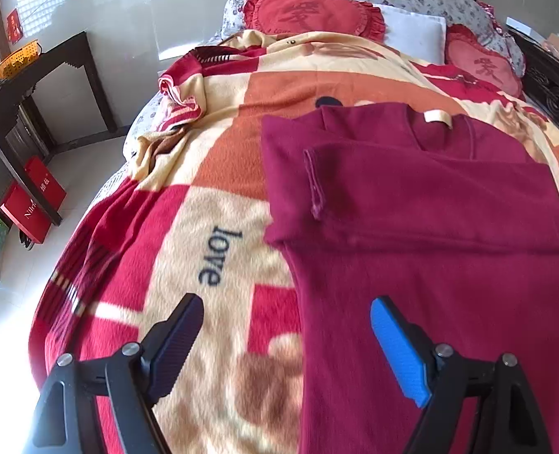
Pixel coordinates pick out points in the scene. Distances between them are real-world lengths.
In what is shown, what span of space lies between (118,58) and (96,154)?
630 millimetres

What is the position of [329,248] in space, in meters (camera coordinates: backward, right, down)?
(-0.189, 0.038, 0.016)

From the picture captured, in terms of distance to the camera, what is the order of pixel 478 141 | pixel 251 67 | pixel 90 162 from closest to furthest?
pixel 478 141, pixel 251 67, pixel 90 162

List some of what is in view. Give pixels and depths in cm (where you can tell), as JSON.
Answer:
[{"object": "dark wooden side table", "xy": [41, 64]}, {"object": "white pillow", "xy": [414, 32], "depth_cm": 54.6}]

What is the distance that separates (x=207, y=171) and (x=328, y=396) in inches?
8.51

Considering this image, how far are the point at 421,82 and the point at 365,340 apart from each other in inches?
16.06

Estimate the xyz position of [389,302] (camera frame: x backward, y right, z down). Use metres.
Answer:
(-0.101, 0.049, 0.033)

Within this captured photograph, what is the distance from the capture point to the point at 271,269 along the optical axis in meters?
0.195

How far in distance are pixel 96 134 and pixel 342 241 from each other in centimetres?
194.2

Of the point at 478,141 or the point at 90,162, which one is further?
the point at 90,162

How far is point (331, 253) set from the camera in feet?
0.621

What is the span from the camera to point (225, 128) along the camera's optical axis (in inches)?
11.01

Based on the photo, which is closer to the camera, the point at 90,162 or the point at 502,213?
the point at 502,213

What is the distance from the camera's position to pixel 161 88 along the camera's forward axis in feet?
0.988

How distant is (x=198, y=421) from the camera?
126 millimetres

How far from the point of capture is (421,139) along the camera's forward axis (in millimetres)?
256

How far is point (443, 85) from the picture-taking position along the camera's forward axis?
0.350m

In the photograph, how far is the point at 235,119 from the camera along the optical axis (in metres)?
0.291
